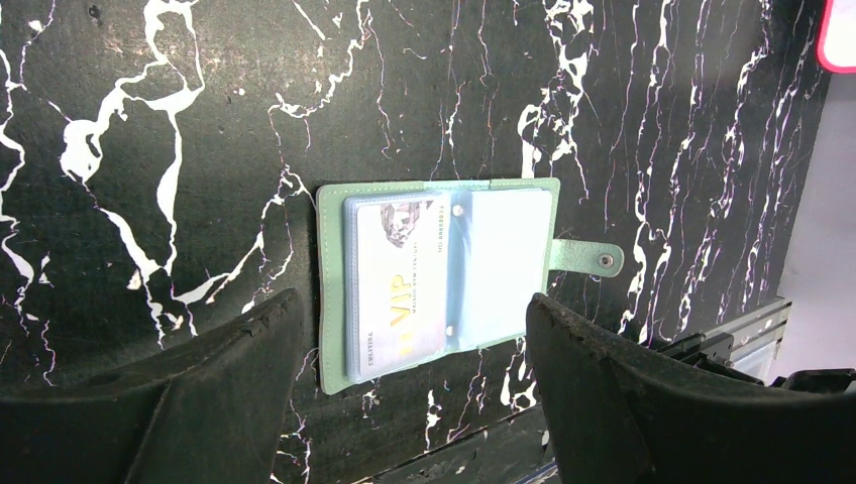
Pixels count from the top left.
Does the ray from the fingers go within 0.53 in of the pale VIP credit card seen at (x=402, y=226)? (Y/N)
N
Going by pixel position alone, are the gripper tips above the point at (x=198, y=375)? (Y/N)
Y
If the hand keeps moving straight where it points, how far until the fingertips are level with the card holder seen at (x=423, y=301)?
43 mm
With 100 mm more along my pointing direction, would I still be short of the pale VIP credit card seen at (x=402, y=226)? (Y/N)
N
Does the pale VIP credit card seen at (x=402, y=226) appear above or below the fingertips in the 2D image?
above
